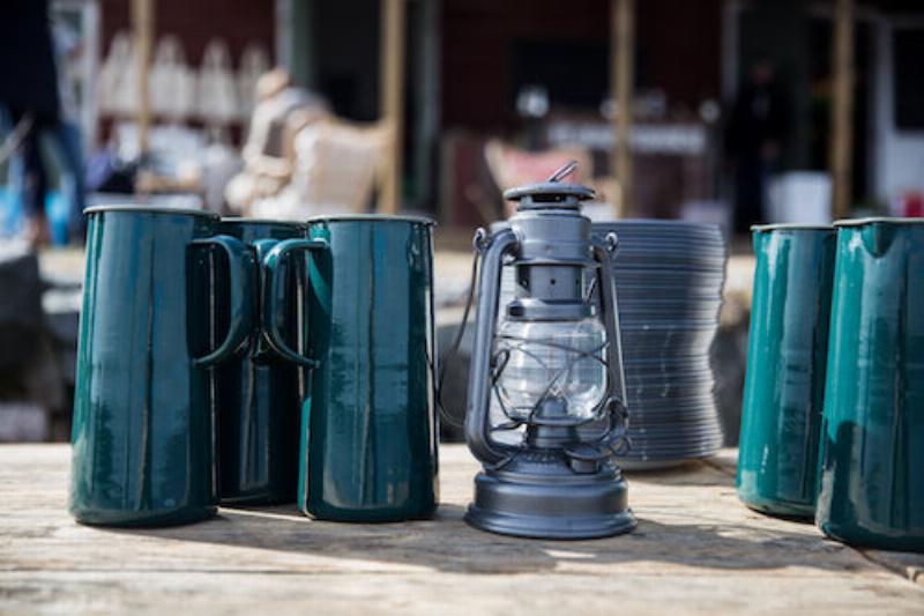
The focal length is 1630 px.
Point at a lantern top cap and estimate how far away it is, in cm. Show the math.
Pixel: (551, 192)
Opposite edges: (504, 198), (593, 188)
Size in pixels = √((593 − 504)² + (198 − 188)²) = 90 px
Actual size ≈ 6.6 cm
Distance = focal length × actual size / size in pixels = 1630 × 6.6 / 90 = 119.5 cm
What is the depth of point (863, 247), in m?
1.139
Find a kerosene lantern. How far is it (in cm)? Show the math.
Pixel: (549, 375)
Opposite edges: (545, 184), (549, 537)
Size in pixels = √((549 − 545)² + (537 − 184)²) = 353 px
Actual size ≈ 25.9 cm
Distance = focal length × actual size / size in pixels = 1630 × 25.9 / 353 = 119.6 cm
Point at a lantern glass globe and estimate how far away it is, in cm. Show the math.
Pixel: (551, 369)
Opposite edges: (501, 371), (605, 366)
Size in pixels = √((605 − 501)² + (371 − 366)²) = 104 px
Actual size ≈ 7.7 cm
Distance = focal length × actual size / size in pixels = 1630 × 7.7 / 104 = 120.7 cm
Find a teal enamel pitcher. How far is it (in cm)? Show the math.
Pixel: (151, 363)
Opposite edges: (135, 525), (170, 210)
Size in pixels = √((170 − 135)² + (525 − 210)²) = 317 px
Actual size ≈ 22.6 cm
Distance = focal length × actual size / size in pixels = 1630 × 22.6 / 317 = 116.2 cm
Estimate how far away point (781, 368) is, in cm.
126.0
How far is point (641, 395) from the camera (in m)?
1.453
